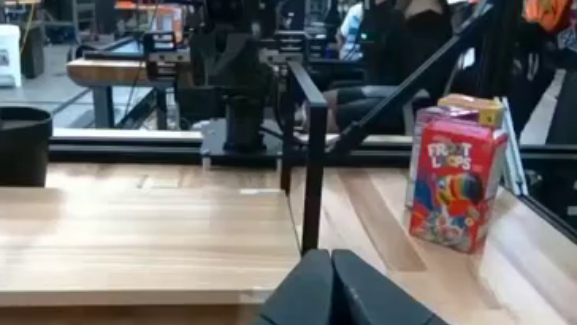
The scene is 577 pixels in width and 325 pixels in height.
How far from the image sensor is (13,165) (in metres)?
0.552

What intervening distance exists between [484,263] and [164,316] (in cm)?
31.1

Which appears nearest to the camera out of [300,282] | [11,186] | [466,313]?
[300,282]

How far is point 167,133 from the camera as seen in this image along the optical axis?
843mm

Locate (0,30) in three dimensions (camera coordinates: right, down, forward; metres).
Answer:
(-2.903, -1.323, 5.205)

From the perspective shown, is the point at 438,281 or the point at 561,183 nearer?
the point at 438,281

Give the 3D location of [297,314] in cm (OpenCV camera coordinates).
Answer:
(0.1, 2.2, 7.3)

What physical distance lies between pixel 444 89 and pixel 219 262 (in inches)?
21.13

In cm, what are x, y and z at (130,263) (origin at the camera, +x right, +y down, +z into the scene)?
(-12.1, 7.8, 39.0)

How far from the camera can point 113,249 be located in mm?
411

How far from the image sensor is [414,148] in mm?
545

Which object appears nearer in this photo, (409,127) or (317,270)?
(317,270)

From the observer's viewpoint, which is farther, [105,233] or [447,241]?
[447,241]

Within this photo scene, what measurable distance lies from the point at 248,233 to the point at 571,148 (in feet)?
2.071

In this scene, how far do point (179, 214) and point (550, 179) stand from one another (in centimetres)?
59.5

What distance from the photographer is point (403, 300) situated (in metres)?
0.079

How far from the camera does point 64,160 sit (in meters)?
0.745

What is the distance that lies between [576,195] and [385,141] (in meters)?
0.311

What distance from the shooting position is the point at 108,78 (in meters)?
1.700

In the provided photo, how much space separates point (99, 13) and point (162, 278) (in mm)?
4972

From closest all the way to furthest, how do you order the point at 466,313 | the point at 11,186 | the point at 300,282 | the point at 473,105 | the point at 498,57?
the point at 300,282, the point at 466,313, the point at 11,186, the point at 473,105, the point at 498,57

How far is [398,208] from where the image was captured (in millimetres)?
635

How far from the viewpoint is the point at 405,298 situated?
0.079 metres
